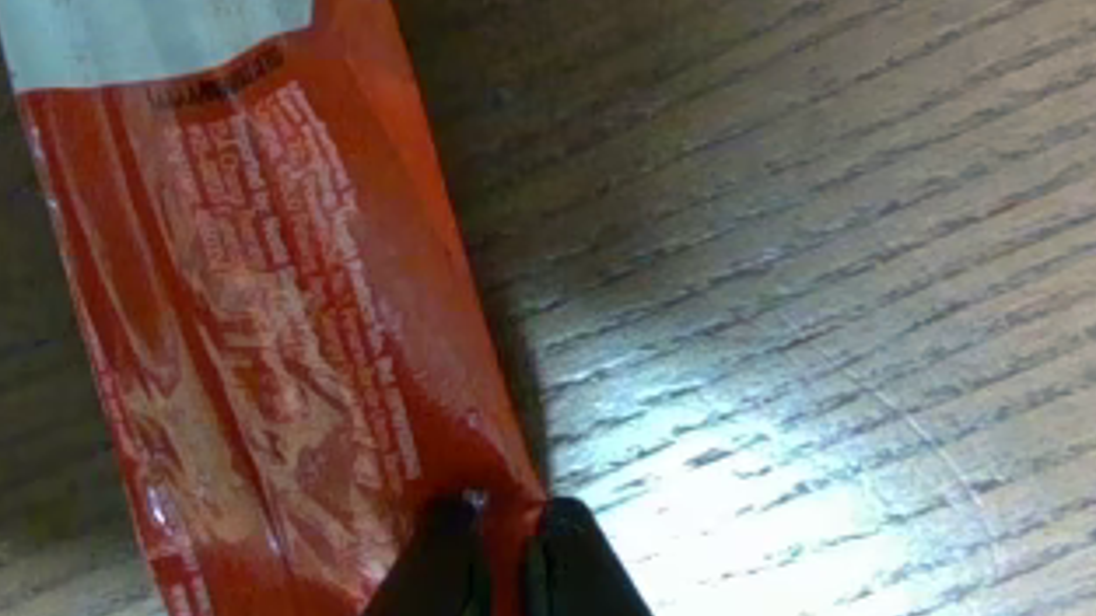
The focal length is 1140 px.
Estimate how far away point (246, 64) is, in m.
0.077
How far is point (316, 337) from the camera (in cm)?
8.3
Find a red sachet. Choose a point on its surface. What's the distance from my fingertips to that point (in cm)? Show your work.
Where the fingertips would meet: at (480, 561), depth: about 9.5 cm
Red sachet: at (299, 383), depth: about 8.4 cm
Forward = object depth - fingertip depth = 8.4 - 9.5 = -1.1 cm
Right of the fingertips: about -1.3 cm
Down from the fingertips: about -1.7 cm
Distance = sqrt(forward^2 + right^2 + down^2) = sqrt((-1.1)^2 + (-1.3)^2 + (-1.7)^2) = 2.4 cm
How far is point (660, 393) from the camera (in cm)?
9.8
